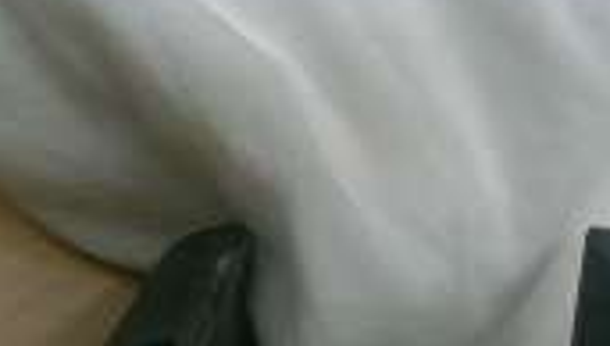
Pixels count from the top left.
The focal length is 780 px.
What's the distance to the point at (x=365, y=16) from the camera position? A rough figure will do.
About 13cm.
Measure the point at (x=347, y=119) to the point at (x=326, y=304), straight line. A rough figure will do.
About 3cm.
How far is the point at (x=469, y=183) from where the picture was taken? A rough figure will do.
About 12cm.
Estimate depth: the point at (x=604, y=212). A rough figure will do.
About 13cm.
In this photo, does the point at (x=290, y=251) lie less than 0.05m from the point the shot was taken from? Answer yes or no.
No.
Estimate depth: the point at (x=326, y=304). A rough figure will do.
About 10cm.
